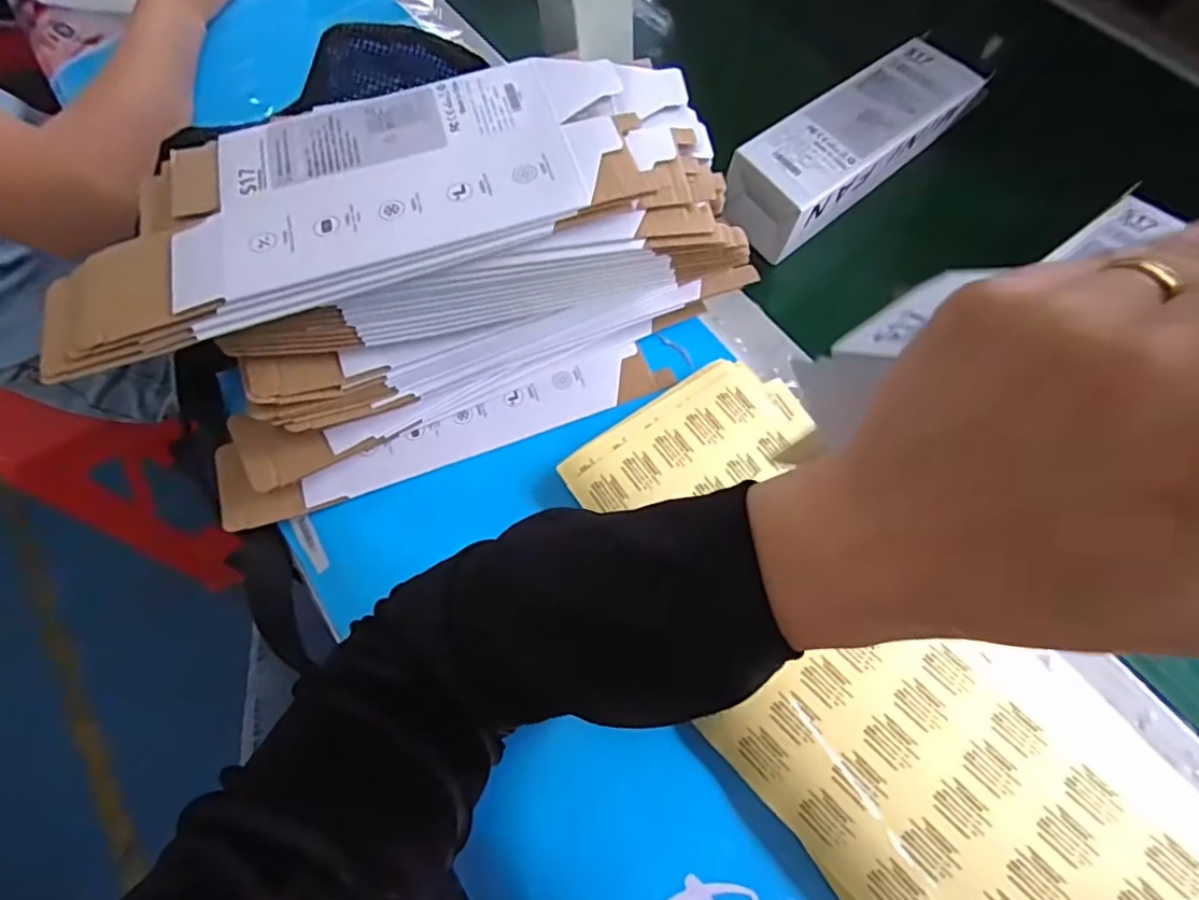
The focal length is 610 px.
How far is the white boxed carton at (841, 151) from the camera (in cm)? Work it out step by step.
Endpoints: (732, 223), (949, 55)
True span ≈ 19.1 cm
Span in the image = √((949 - 732)² + (223 - 55)²) = 274 px
Depth = focal length · true span / span in the image = 610 · 19.1 / 274 = 42.5 cm
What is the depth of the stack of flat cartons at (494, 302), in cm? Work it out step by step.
Endpoints: (40, 379), (707, 131)
True span ≈ 41.3 cm
Span in the image = √((707 - 40)² + (379 - 131)²) = 712 px
Depth = focal length · true span / span in the image = 610 · 41.3 / 712 = 35.4 cm
